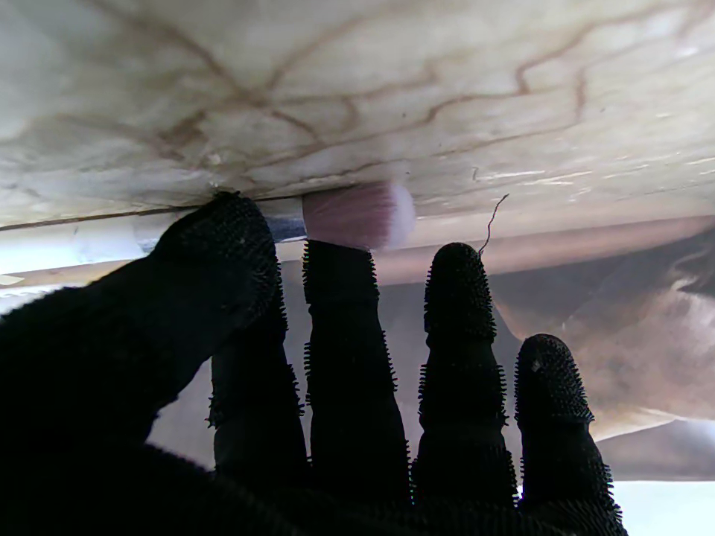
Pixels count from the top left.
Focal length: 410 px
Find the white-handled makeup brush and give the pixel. (287, 220)
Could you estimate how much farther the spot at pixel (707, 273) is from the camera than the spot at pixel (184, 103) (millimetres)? 277 mm.
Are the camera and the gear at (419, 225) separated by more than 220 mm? Not in the image.
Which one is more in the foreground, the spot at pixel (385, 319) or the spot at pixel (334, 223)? The spot at pixel (334, 223).
